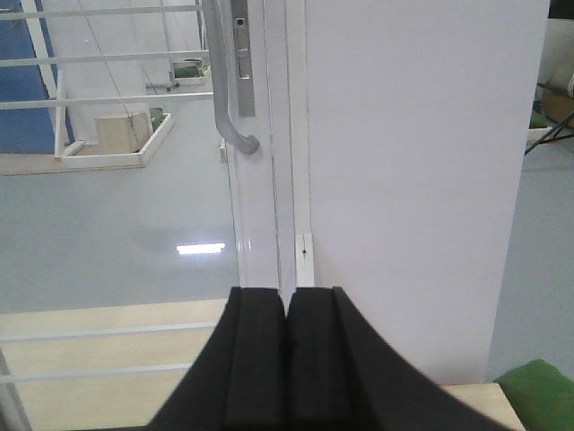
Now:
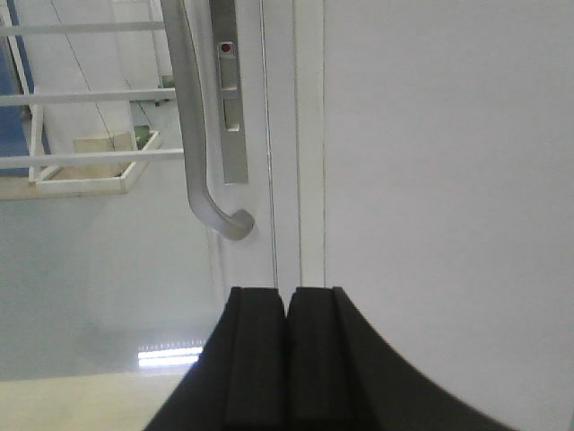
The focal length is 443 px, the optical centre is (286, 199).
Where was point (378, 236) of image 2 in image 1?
[347, 158]
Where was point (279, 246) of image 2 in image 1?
[277, 165]
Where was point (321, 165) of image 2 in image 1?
[306, 105]
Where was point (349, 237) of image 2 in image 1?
[327, 158]
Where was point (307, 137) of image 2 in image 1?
[295, 84]
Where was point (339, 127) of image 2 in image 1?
[318, 77]
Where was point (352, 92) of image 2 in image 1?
[326, 51]
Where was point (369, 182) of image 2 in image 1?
[340, 117]
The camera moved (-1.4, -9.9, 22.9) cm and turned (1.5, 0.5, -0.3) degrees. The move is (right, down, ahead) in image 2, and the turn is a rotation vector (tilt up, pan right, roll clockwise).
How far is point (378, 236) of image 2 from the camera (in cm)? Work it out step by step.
Match in image 1: (347, 158)
Lens distortion: small
Corrected for the turn = (347, 158) rotated by (-1.5, -0.5, 0.3) degrees = (343, 170)
Parallax in y = 170 - 236 = -66 px
Pixels from centre = 170 - 199 = -29 px
Depth = (focal length * move down - pixels from centre * move ahead) / parallax = (443 * (-9.9) - (-29) * 22.9) / (-66) = (-4385.7 - (-664.1)) / (-66) = -3721.6 / (-66) = 56.4 cm
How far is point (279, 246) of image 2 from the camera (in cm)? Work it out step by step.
Match in image 1: (277, 165)
Lens distortion: small
Corrected for the turn = (277, 165) rotated by (-1.5, -0.5, 0.3) degrees = (273, 177)
Parallax in y = 177 - 246 = -69 px
Pixels from centre = 177 - 199 = -22 px
Depth = (focal length * move down - pixels from centre * move ahead) / parallax = (443 * (-9.9) - (-22) * 22.9) / (-69) = (-4385.7 - (-503.8)) / (-69) = -3881.9 / (-69) = 56.3 cm
